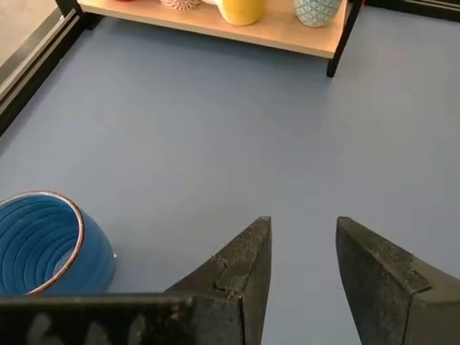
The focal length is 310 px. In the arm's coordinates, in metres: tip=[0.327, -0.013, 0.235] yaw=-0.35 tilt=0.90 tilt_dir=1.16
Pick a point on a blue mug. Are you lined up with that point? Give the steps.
Blue mug: at (38, 244)
Going straight down, the gripper lands at: (268, 318)
Offset right in the picture ≈ -0.216 m
Offset up in the picture ≈ 0.053 m
Picture right, in the arm's axes = (cos(yaw), sin(yaw)) = (cos(-0.35), sin(-0.35)) = (0.939, -0.343)
Picture up, in the arm's axes = (-sin(yaw), cos(yaw)) = (0.343, 0.939)
Move = offset right · picture right + offset up · picture up = -0.216 · (0.939, -0.343) + 0.053 · (0.343, 0.939) = (-0.185, 0.124) m
New position = tip + move = (0.327, -0.013) + (-0.185, 0.124) = (0.142, 0.111) m
Length of the move = √((-0.185)² + 0.124²) = 0.223 m
Lined up (within 0.02 m)? 0.223 ≥ 0.02, so no
